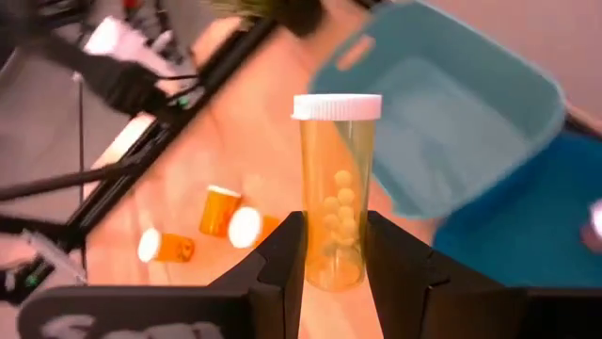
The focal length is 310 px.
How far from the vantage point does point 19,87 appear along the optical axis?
15.580 feet

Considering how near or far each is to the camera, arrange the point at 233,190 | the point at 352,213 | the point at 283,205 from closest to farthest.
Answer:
the point at 352,213
the point at 283,205
the point at 233,190

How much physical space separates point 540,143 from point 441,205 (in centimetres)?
10.9

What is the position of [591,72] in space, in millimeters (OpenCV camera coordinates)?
(250, -86, 260)

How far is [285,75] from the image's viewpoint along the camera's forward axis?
1.568ft

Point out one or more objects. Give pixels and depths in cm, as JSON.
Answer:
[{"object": "bottle", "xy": [336, 188], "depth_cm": 8.8}]

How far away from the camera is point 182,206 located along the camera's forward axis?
0.518 meters

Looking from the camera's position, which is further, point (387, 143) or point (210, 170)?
point (210, 170)

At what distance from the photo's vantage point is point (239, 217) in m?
0.344

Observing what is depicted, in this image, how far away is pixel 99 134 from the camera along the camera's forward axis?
280.8 cm

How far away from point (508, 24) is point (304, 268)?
0.357 m

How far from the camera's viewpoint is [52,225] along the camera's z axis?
62.3cm

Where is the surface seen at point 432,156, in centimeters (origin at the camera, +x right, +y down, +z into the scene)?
(13.4, -1.5, 31.1)

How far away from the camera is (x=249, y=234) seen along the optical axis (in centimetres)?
33.1

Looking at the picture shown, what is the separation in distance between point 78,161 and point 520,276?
3.425 meters

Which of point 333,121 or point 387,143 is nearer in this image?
point 333,121

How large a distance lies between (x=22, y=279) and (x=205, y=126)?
2.047 ft

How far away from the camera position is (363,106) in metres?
0.080
